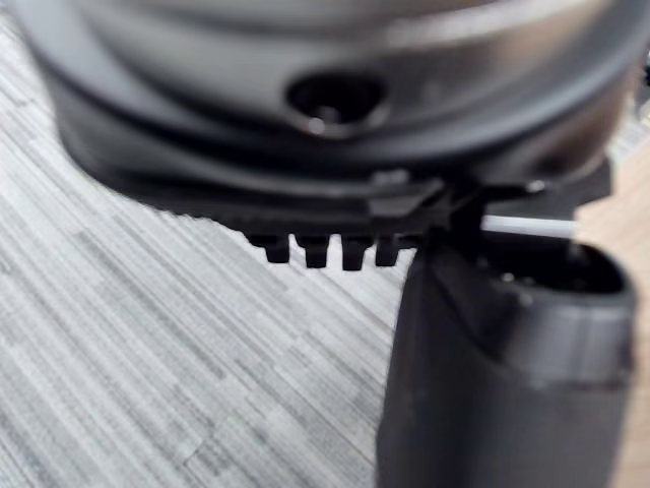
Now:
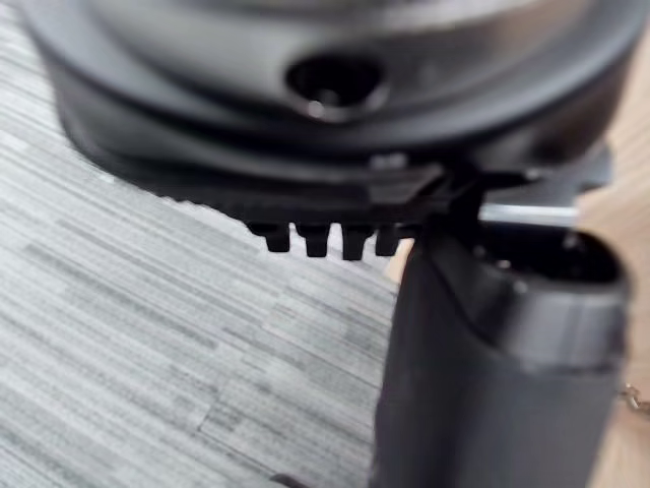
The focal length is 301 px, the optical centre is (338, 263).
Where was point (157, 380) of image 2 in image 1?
[158, 398]
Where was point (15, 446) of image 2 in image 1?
[2, 430]
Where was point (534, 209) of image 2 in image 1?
moved
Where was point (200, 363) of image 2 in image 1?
[204, 390]
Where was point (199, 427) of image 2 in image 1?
[186, 461]
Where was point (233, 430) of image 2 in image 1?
[218, 474]
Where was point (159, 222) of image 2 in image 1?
[205, 239]
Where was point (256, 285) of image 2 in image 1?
[278, 322]
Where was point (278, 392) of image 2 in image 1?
[273, 445]
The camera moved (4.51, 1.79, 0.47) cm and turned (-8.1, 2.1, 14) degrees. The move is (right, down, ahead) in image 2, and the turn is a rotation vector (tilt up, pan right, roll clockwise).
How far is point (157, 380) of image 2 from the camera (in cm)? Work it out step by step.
Match in image 1: (158, 398)
Lens distortion: small
With the camera's turn undone = (158, 398) rotated by (8.1, -2.1, -14) degrees = (186, 390)
Shift in x = 186 - 157 = 29 px
Pixels from centre = 186 - 338 = -152 px
Depth = (focal length * move right - pixels from centre * move ahead) / shift = (301 * 4.51 - (-152) * 0.47) / 29 = (1357.51 - (-71.44)) / 29 = 1428.95 / 29 = 49.3 cm
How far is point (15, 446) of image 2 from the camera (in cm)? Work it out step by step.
Match in image 1: (2, 430)
Lens distortion: too large to triangulate
Depth ~ 41.9 cm
